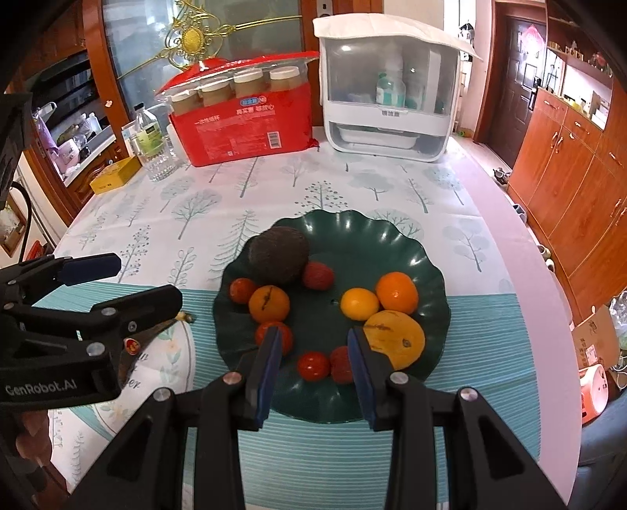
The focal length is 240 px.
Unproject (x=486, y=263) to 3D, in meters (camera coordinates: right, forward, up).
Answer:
(0.239, 0.270, 0.008)

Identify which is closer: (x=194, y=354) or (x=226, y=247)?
(x=194, y=354)

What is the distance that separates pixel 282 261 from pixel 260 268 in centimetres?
2.4

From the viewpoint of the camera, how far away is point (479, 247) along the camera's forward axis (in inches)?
11.29

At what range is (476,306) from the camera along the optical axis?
235 mm

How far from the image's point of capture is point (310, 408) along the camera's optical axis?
0.17m

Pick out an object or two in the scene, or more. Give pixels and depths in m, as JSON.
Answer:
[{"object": "rough brown round fruit", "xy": [278, 255], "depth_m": 0.228}, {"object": "red lychee", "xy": [318, 275], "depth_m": 0.235}, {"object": "green scalloped plate", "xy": [412, 251], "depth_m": 0.261}, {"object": "white cabinet", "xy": [392, 98], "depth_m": 0.334}, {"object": "large yellow fruit", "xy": [396, 337], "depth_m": 0.173}]

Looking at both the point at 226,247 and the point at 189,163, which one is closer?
the point at 226,247

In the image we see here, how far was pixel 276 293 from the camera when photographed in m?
0.22

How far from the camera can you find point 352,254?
279mm

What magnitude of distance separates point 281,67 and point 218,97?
5.07 inches

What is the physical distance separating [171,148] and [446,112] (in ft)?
2.06

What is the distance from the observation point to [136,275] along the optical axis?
29.5 cm

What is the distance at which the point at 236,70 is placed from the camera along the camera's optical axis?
0.31 meters

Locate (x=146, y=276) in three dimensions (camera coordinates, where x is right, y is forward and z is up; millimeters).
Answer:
(-249, 292, -10)

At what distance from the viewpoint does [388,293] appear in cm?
21.1

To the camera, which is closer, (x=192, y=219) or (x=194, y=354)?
(x=194, y=354)

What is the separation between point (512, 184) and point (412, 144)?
1862 millimetres
